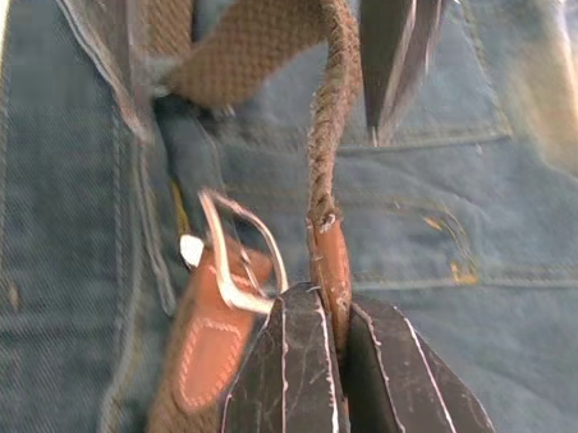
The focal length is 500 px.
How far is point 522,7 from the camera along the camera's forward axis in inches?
12.56

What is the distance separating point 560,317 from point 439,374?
221mm

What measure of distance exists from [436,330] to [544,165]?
0.435 feet

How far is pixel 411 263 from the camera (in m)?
0.220

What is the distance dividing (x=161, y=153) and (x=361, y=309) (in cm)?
11.5

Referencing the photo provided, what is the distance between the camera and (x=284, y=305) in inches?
3.16

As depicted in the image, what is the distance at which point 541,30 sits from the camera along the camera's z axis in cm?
32.2

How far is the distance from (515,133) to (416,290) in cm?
12.9

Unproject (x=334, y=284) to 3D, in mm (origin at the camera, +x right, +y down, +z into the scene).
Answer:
(8, 12, 88)

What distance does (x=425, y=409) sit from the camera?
6.3 centimetres

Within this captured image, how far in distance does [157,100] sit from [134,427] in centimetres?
11.2

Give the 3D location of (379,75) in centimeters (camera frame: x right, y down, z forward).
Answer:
(2.0, -3.0, 11.0)

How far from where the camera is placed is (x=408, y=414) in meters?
0.062

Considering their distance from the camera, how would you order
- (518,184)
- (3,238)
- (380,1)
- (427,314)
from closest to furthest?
(380,1), (3,238), (427,314), (518,184)

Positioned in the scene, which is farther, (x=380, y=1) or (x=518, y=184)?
(x=518, y=184)

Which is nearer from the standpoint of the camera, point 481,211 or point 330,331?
point 330,331

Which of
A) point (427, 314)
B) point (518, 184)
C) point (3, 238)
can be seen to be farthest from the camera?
point (518, 184)

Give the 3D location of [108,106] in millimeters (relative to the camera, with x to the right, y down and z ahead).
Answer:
(-61, -37, 172)

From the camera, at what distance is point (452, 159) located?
0.256 m

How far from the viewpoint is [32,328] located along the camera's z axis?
14.2 centimetres

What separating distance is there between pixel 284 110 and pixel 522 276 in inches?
5.80

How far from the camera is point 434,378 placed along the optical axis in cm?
6.8

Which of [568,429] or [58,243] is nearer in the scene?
[58,243]
